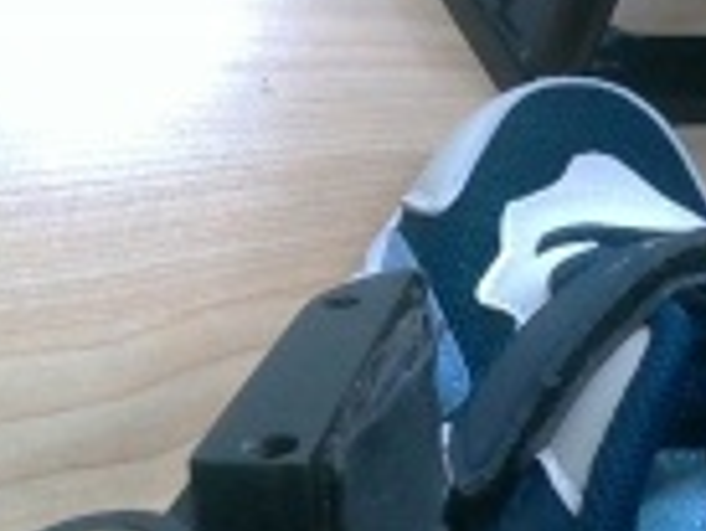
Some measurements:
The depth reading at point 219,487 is 0.079 meters.
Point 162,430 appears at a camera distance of 0.225 meters.
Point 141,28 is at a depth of 0.307 meters.
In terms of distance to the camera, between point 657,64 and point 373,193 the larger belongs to point 657,64.
